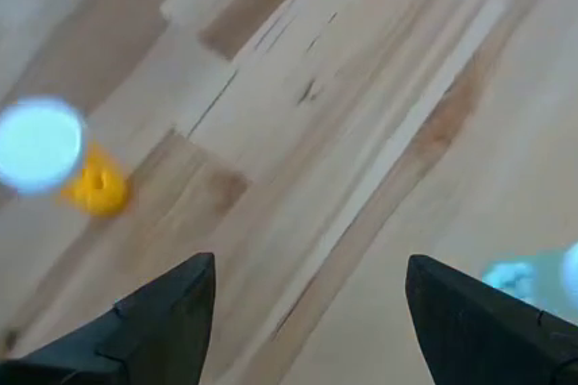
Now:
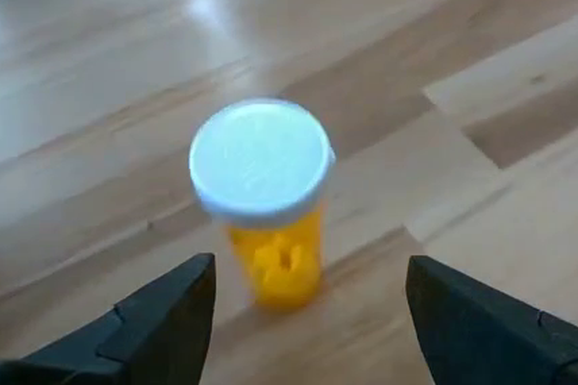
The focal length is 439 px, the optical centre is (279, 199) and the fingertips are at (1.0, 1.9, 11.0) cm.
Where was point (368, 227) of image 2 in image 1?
[149, 137]
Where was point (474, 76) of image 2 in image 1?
out of view
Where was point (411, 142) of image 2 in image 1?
[161, 58]
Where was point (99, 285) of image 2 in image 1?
out of view
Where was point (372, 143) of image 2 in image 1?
[132, 69]
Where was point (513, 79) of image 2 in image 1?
out of view
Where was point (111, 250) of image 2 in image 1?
out of view
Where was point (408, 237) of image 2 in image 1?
[177, 136]
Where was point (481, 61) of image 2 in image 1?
out of view
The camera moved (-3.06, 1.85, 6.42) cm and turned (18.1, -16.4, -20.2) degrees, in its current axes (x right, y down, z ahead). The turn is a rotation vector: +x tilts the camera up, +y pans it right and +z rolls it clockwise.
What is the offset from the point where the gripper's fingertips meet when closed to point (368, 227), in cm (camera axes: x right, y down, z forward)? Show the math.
In image 1: (149, 137)
Lens distortion: small
Without the rotation = (149, 137) rotated by (-18.1, 16.4, 20.2) degrees = (281, 257)
Disparity in x = 281 - 368 = -87 px
Pixels from centre = 281 - 279 = 2 px
Depth = (focal length * move right - pixels from centre * move ahead) / disparity = (439 * (-3.06) - 2 * 6.42) / (-87) = (-1343.34 - 12.84) / (-87) = -1356.18 / (-87) = 15.6 cm
Right of the camera = (x - centre x) * depth / focal length = (368 - 279) * 15.6 / 439 = 3.2 cm
Down from the camera = (y - centre y) * depth / focal length = (227 - 199) * 15.6 / 439 = 1.0 cm
From the fingertips = (right, down, depth) - fingertips = (3.2, 1.0, 15.6) - (1.0, 1.9, 11.0) = (2.2, -0.9, 4.6) cm
Between the fingers? no
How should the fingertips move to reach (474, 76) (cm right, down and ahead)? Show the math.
In image 1: out of view, so can't triangulate
Depth by eye: about 18.6 cm
Right of the camera = (x - centre x) * depth / focal length = (474 - 279) * 18.6 / 439 = 8.3 cm
Down from the camera = (y - centre y) * depth / focal length = (76 - 199) * 18.6 / 439 = -5.2 cm
From the fingertips = (right, down, depth) - fingertips = (8.3, -5.2, 18.6) - (1.0, 1.9, 11.0) = (7.3, -7.1, 7.6) cm
Between the fingers? no
